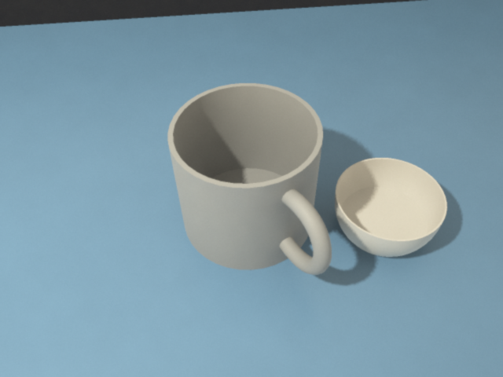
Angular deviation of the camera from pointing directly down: 41°
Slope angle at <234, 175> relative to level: 0°
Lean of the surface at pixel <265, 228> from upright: 0°
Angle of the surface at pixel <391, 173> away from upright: 11°
